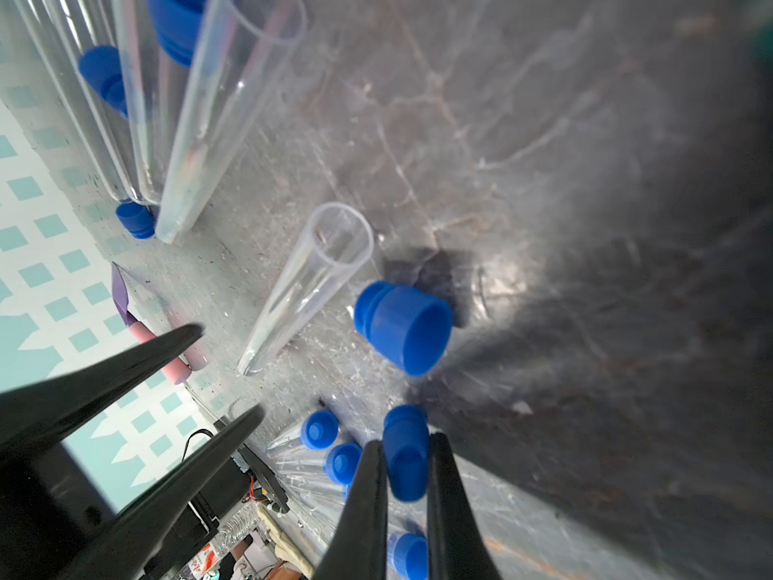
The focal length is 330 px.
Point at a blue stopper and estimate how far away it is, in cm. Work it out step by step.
Pixel: (405, 440)
Edges: (384, 453), (427, 453)
Size in the image = 427 - 384 = 43 px
Actual size: about 1.1 cm
Distance from the camera = focal length * actual size / size in the image = 330 * 1.1 / 43 = 8.4 cm
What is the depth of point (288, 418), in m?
0.215
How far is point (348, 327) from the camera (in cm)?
10.6
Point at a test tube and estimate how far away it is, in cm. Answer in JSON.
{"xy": [334, 246], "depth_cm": 8.8}
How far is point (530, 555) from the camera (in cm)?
9.8
